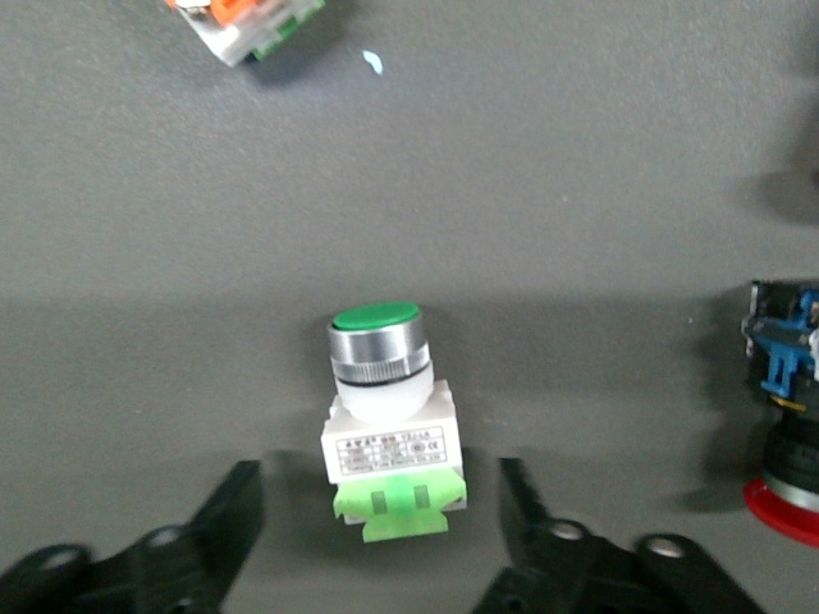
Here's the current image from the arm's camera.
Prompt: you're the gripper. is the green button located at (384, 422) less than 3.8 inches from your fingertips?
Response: yes

